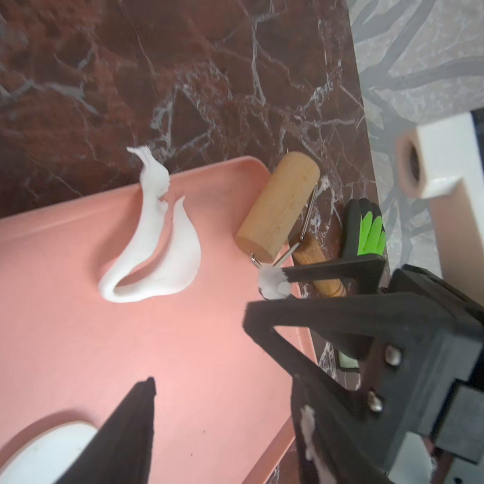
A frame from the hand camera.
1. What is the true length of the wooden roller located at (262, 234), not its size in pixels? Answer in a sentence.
It measures roughly 9.7 centimetres.
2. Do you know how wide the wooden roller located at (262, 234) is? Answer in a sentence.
I'd put it at 3.8 centimetres.
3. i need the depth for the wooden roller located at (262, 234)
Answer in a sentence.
I'd estimate 22.5 centimetres.
